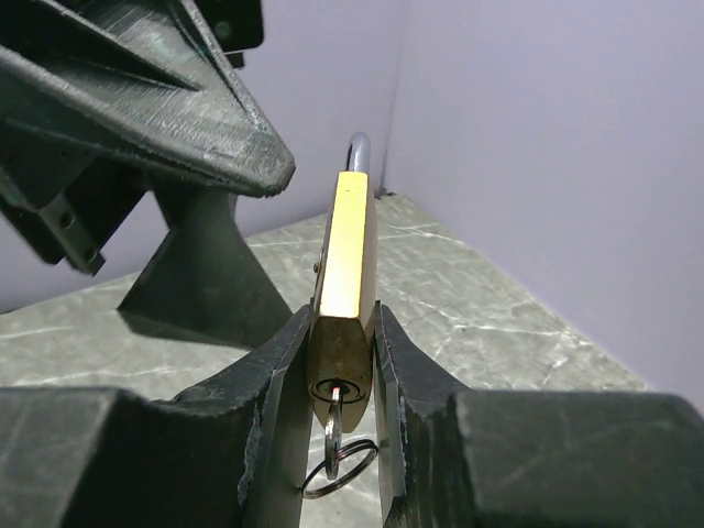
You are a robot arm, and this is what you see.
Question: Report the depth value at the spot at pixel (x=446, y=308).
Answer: approximately 65.3cm

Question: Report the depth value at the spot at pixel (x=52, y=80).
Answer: approximately 8.9cm

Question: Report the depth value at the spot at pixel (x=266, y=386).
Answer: approximately 8.0cm

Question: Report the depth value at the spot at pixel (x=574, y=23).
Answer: approximately 52.4cm

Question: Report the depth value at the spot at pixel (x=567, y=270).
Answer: approximately 64.1cm

